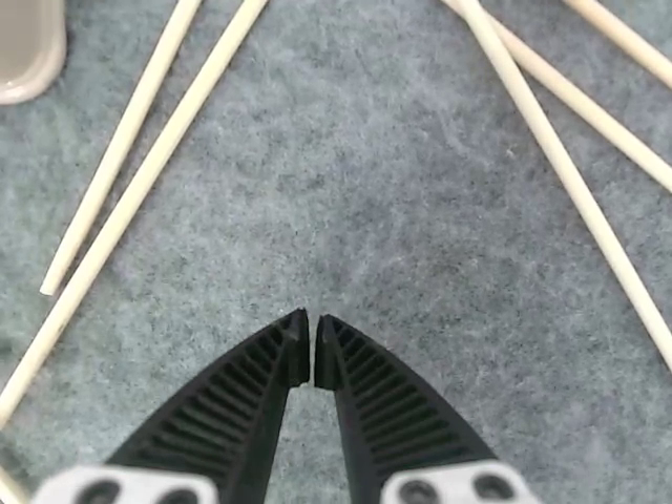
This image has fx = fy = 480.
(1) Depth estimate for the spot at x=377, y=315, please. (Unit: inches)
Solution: Around 6 inches.
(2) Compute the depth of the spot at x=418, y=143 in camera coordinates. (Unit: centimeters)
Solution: Roughly 15 centimeters from the viewpoint.
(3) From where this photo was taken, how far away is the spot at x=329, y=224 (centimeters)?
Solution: Around 16 centimeters.
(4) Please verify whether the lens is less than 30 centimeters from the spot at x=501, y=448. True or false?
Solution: true
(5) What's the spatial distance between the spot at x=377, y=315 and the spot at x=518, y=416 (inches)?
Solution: roughly 2 inches
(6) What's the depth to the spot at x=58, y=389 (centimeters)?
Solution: 15 centimeters, roughly.
